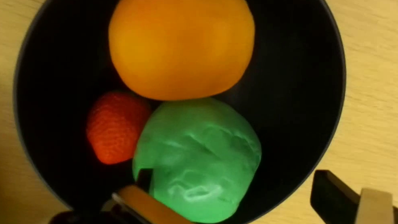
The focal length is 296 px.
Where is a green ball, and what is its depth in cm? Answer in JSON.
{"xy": [199, 156], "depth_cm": 15.3}
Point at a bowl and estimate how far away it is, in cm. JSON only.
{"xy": [296, 92], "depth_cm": 19.0}
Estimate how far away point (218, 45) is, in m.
0.14
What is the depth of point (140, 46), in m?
0.14
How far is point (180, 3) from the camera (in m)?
0.13
